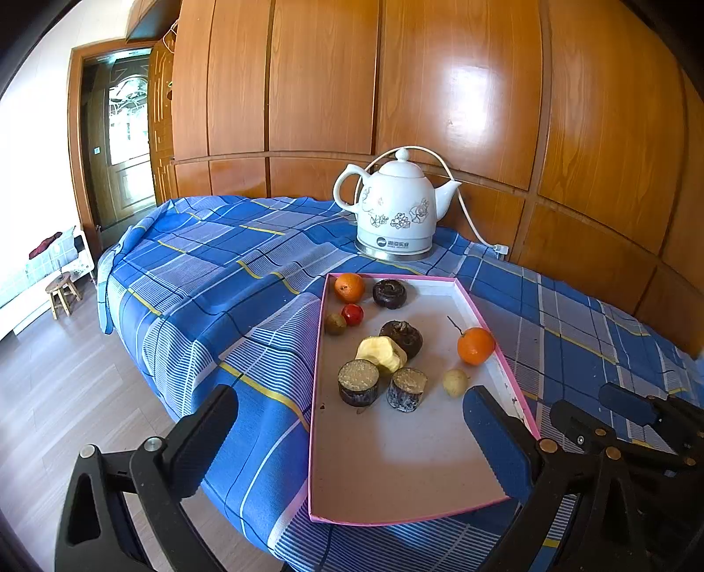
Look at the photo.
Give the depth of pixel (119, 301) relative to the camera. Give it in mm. I'd say 372 millimeters.
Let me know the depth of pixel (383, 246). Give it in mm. Close to 467 millimeters.
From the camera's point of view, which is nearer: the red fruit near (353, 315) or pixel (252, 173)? Going with the red fruit near (353, 315).
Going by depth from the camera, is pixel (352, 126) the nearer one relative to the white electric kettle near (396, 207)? No
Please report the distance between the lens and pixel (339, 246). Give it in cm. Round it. 51 centimeters or so.
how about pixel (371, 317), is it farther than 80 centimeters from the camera No
